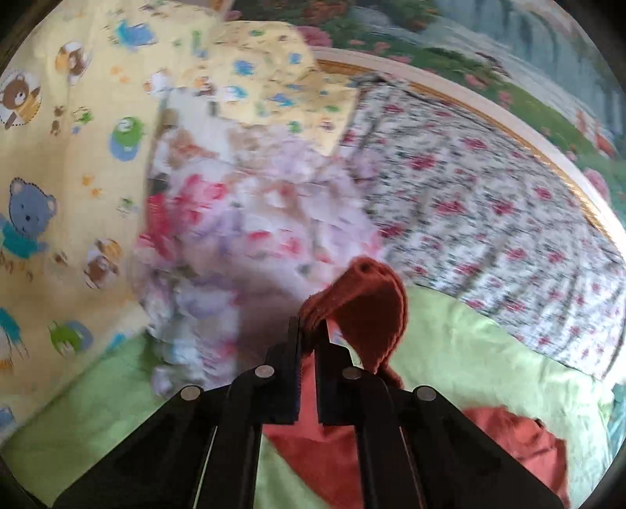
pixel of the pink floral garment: x=250, y=219
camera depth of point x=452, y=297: 45.8 centimeters
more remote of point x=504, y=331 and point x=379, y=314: Point x=504, y=331
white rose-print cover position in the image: x=489, y=204
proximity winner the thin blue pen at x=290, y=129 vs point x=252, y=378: No thin blue pen in this image
